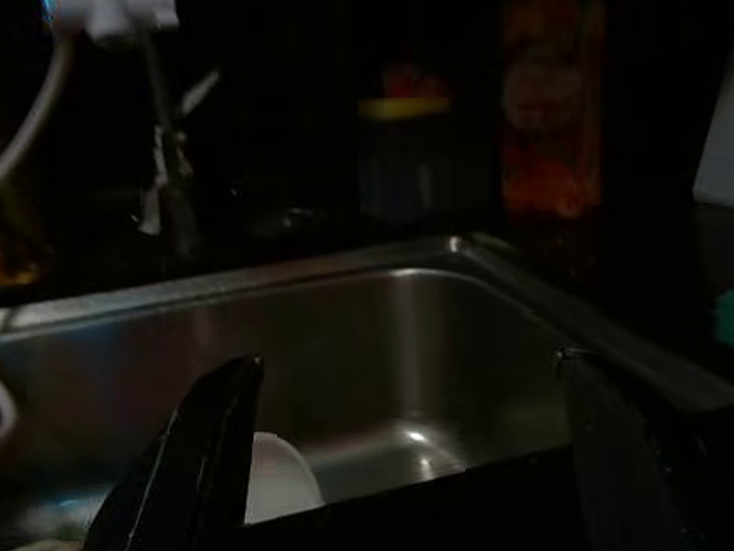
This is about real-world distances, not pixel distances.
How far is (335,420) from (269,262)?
0.17 m

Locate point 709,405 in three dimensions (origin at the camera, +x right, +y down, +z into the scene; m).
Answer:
(0.175, 0.066, 0.347)

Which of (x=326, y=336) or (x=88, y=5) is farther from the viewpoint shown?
(x=326, y=336)

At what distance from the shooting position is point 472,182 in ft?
2.28

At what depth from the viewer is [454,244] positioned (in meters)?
0.67

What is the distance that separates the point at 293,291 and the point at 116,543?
1.826 ft

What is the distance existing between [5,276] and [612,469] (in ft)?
2.06

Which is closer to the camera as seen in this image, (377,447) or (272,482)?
(272,482)

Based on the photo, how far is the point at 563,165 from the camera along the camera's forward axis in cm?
62.3

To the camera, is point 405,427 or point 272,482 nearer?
point 272,482

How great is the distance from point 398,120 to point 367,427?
0.987ft

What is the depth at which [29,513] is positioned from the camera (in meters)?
0.59

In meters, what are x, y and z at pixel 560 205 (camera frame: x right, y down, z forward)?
(0.179, -0.065, 0.631)

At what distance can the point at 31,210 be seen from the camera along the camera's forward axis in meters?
0.61

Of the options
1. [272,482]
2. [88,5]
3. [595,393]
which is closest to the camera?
[595,393]

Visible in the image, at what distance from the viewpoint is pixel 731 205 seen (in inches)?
24.82

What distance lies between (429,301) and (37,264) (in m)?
0.36

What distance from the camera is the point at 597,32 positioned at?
0.59 metres

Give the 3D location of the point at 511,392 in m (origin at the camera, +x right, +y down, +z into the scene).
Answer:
(0.115, 0.092, 0.540)

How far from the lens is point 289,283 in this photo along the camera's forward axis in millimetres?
630

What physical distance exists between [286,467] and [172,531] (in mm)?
465

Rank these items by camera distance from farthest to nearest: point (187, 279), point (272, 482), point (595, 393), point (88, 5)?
point (187, 279)
point (272, 482)
point (88, 5)
point (595, 393)

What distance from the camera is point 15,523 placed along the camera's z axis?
583 mm
